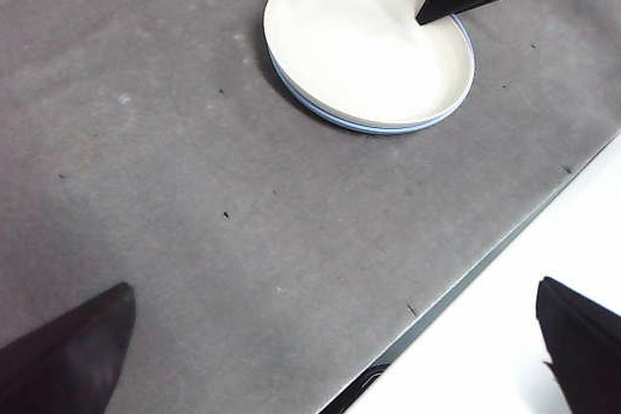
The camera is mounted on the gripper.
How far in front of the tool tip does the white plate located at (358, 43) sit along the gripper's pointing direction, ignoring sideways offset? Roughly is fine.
0.44m.

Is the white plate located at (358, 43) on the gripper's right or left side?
Right.

